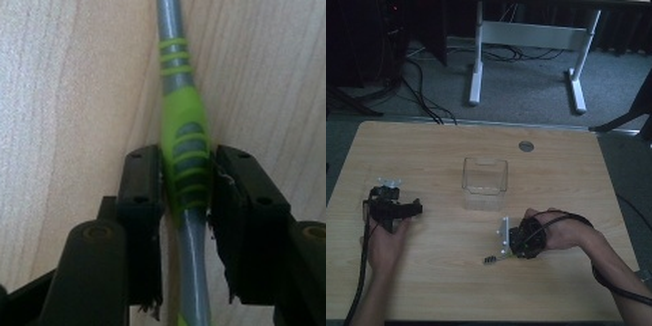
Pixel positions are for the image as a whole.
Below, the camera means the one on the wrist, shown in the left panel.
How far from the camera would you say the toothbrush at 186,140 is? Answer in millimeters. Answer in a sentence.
The distance from the camera to the toothbrush at 186,140 is 82 mm.
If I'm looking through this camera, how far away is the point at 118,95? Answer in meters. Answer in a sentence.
Seen from the camera, the point at 118,95 lies at a depth of 0.102 m.
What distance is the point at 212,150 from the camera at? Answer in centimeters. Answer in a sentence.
Relative to the camera, the point at 212,150 sits at a depth of 10.9 cm.
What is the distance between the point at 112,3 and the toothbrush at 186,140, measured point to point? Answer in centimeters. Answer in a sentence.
The estimated distance from the toothbrush at 186,140 to the point at 112,3 is 4.4 cm.
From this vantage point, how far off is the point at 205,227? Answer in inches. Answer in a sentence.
In this image, the depth of the point at 205,227 is roughly 3.6 in.
